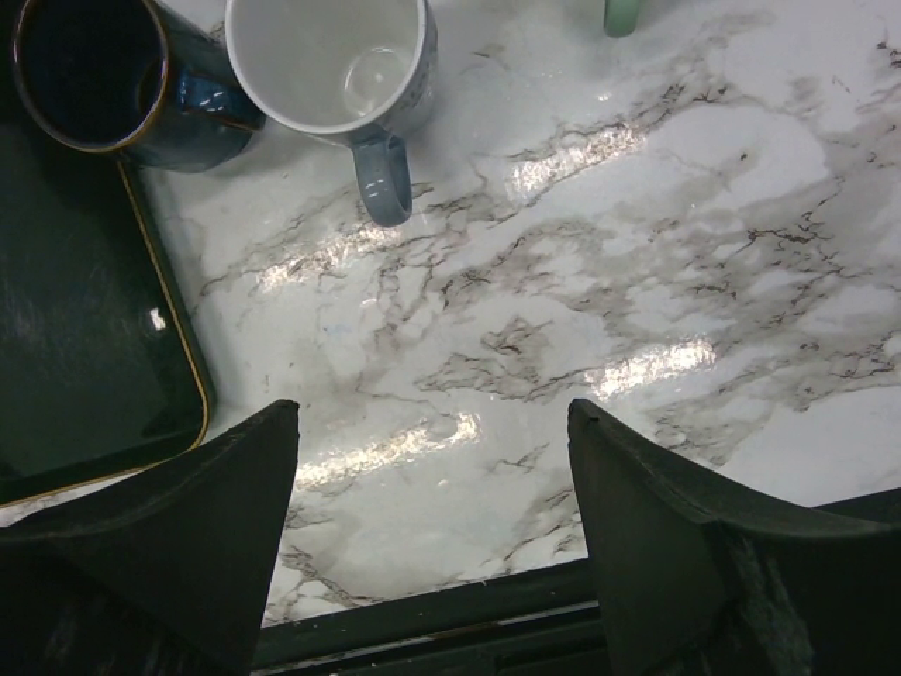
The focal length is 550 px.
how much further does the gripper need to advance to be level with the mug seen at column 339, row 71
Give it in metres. ~0.191 m
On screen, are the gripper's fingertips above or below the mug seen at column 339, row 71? Below
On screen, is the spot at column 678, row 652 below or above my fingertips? Below
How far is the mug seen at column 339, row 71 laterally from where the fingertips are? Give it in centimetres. Left 4.8 cm
